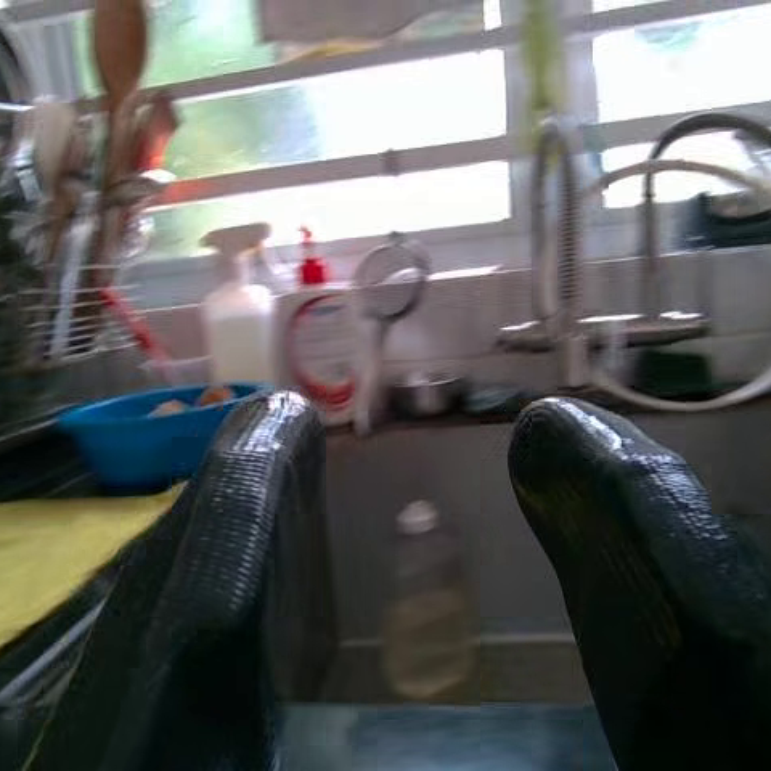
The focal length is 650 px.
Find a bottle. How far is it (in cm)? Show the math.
Pixel: (418, 604)
Endpoints: (391, 599), (469, 599)
Size in pixels = 469 - 391 = 78 px
True size ≈ 7.0 cm
Distance from the camera = focal length × true size / size in pixels = 650 × 7.0 / 78 = 58.3 cm
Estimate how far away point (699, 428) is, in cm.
55.6
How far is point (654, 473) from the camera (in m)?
0.070
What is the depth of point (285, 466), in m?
0.074
